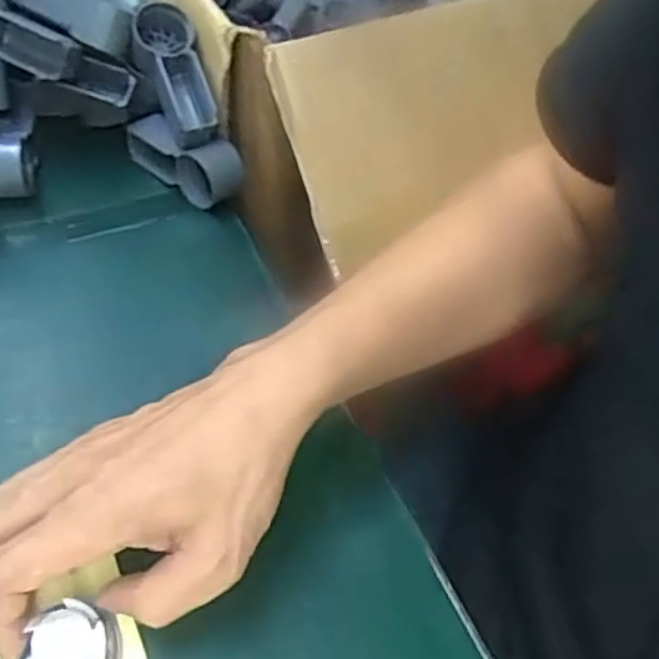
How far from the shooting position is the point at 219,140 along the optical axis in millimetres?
496

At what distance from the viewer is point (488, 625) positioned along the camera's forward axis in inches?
18.15

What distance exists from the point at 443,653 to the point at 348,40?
1.150 ft

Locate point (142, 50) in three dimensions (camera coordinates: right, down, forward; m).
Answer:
(-0.127, -0.189, 0.496)

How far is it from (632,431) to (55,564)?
251mm

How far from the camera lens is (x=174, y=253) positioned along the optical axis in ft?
1.585

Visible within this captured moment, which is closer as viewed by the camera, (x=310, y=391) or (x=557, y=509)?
(x=310, y=391)

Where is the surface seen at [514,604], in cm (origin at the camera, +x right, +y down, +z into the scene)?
(10.6, 15.9, 43.5)

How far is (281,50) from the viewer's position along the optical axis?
1.460 feet

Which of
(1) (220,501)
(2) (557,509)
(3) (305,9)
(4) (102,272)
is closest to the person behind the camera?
(1) (220,501)

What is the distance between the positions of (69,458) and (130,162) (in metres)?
0.291

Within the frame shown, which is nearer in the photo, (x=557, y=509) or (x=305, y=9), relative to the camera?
(x=557, y=509)

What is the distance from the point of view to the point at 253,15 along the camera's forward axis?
0.807 meters

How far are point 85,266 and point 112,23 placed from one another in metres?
0.163

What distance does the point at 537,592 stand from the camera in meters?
0.414

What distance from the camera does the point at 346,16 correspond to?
0.839 meters

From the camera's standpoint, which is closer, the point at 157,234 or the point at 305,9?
the point at 157,234

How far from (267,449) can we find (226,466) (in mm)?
18

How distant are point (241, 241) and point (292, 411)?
8.22 inches

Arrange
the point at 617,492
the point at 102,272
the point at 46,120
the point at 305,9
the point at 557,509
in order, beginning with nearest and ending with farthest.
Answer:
1. the point at 617,492
2. the point at 557,509
3. the point at 102,272
4. the point at 46,120
5. the point at 305,9

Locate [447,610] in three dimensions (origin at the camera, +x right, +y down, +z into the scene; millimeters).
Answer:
(56, 134, 357)

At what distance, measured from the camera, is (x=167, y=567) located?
295 mm

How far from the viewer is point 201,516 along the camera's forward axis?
0.289 m
